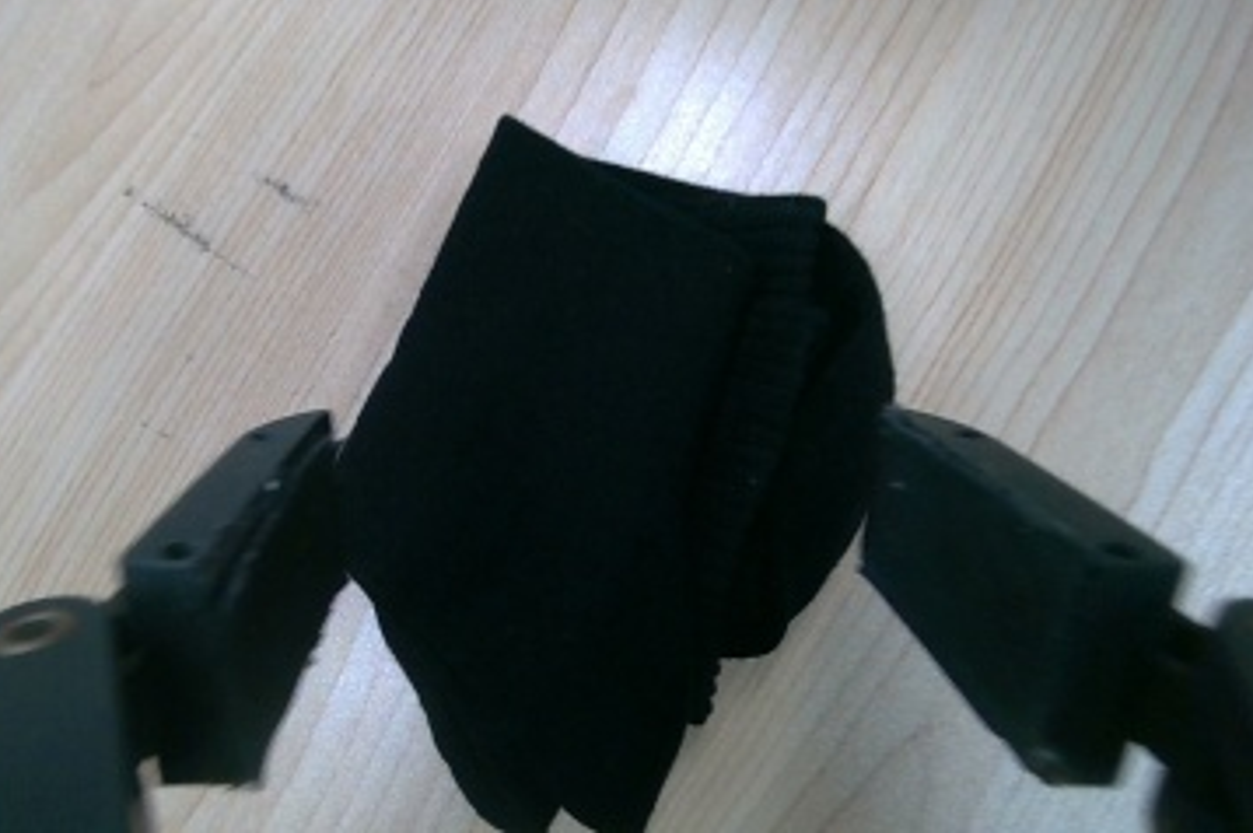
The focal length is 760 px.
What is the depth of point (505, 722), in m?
0.14
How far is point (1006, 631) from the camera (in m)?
0.07
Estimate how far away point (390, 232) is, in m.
0.17
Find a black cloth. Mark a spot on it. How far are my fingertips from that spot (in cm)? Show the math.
Where the fingertips would meet: at (586, 463), depth ≈ 11.4 cm
Black cloth: at (607, 474), depth ≈ 14.4 cm
Forward = object depth − fingertip depth = 14.4 − 11.4 = 3.0 cm
Right of the fingertips ≈ 0.7 cm
Down from the fingertips ≈ 0.4 cm
Total distance = √(forward² + right² + down²) = √(3.0² + 0.7² + 0.4²) = 3.1 cm
